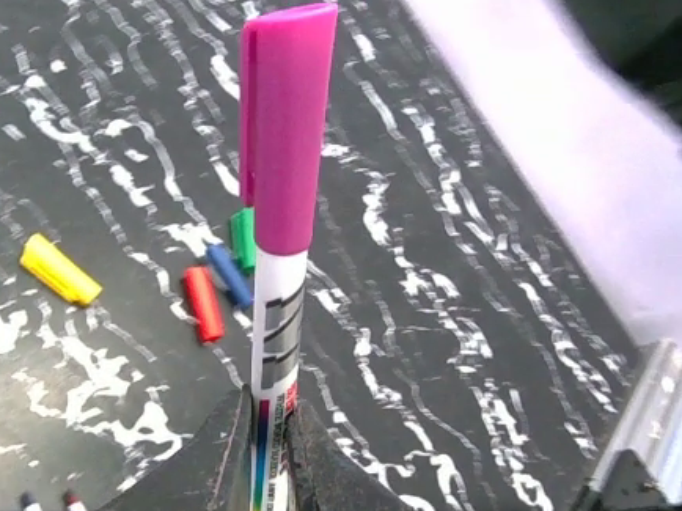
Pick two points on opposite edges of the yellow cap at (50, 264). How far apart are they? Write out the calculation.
Real size ≈ 4.1 cm
Edges: (25, 245), (93, 299)
Apparent size = √((93 - 25)² + (299 - 245)²) = 87 px
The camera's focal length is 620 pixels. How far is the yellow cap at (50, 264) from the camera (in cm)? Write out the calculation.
Depth = focal length × real size / apparent size = 620 × 4.1 / 87 = 29.2 cm
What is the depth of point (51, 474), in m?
0.277
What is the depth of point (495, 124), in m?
0.633
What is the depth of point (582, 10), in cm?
14.9
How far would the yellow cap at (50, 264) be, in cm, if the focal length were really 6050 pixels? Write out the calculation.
Depth = focal length × real size / apparent size = 6050 × 4.1 / 87 = 285.1 cm
